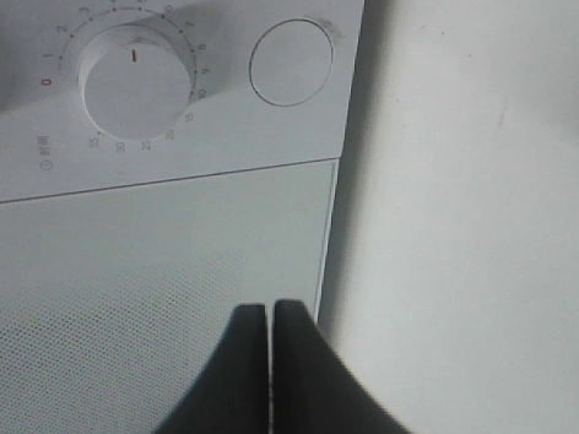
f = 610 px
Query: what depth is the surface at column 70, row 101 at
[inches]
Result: The camera is 8.4 inches from the surface at column 70, row 101.
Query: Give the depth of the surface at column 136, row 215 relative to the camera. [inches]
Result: Estimated at 9.9 inches.
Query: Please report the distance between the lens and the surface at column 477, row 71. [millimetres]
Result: About 203 millimetres.
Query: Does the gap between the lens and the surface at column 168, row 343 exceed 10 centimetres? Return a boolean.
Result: true
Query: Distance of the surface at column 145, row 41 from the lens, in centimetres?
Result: Close to 19.7 centimetres.
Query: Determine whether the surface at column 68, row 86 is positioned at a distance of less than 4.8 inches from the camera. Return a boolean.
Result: false
